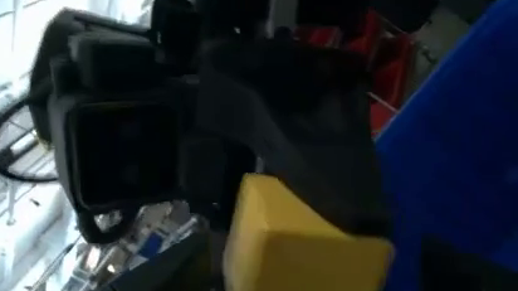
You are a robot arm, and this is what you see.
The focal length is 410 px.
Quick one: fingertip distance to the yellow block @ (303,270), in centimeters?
It measures 1.9 centimeters.
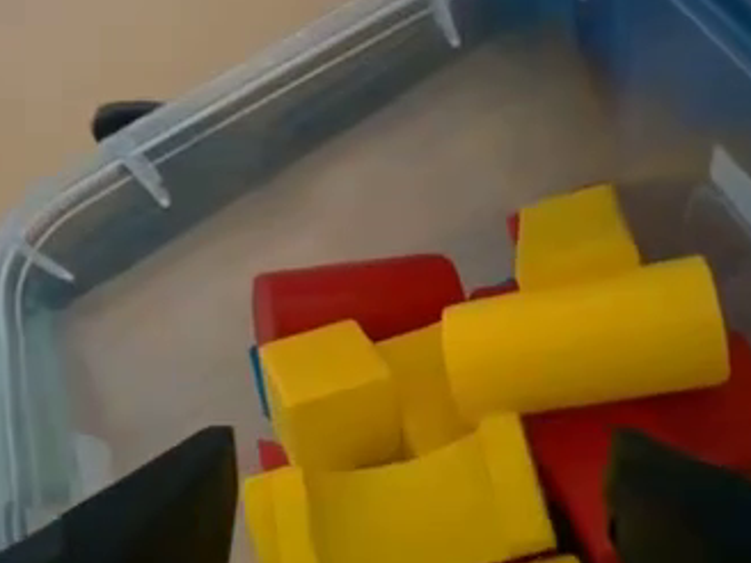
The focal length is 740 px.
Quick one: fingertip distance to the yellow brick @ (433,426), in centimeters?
It measures 7.7 centimeters.
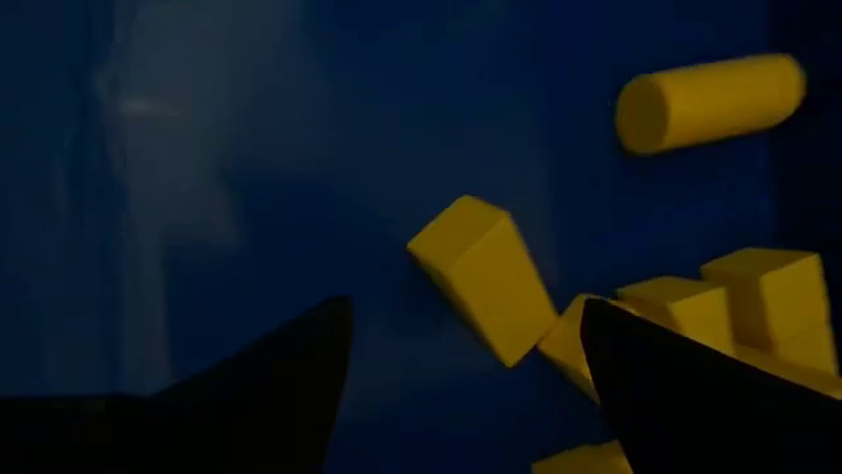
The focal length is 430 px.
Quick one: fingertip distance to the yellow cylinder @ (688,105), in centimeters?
It measures 11.8 centimeters.
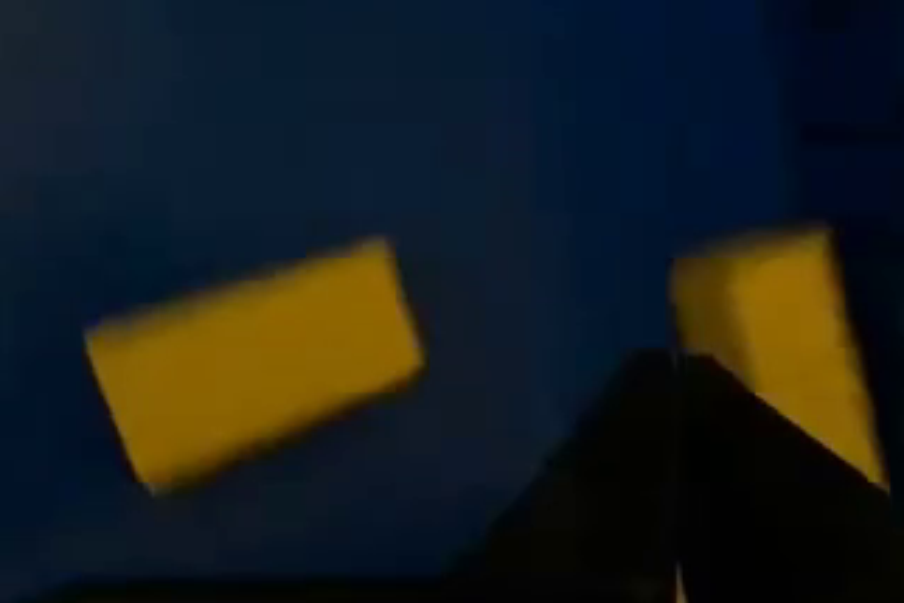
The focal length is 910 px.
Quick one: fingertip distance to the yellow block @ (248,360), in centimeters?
It measures 10.3 centimeters.
